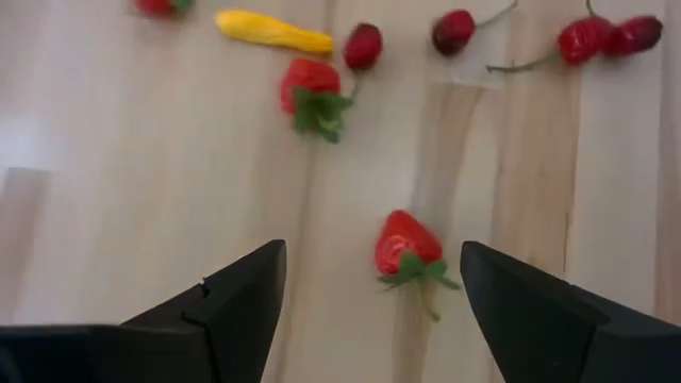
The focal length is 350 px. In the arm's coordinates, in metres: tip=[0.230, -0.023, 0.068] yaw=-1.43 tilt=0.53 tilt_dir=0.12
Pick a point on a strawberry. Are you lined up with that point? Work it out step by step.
Strawberry: pixel (405, 247)
Spot straight below the gripper: (361, 256)
Gap right in the picture: about 0.019 m
Gap up in the picture: about 0.003 m
Picture right, in the arm's axes = (cos(yaw), sin(yaw)) = (cos(-1.43), sin(-1.43)) = (0.140, -0.990)
Picture up, in the arm's axes = (-sin(yaw), cos(yaw)) = (0.990, 0.140)
Move = gap right * picture right + gap up * picture up = 0.019 * (0.140, -0.990) + 0.003 * (0.990, 0.140) = (0.006, -0.018) m
Goal = tip + move = (0.230, -0.023) + (0.006, -0.018) = (0.236, -0.041) m
Length of the move = sqrt(0.006^2 + (-0.018)^2) = 0.019 m
Lined up (within 0.02 m)? 0.019 < 0.02, so yes
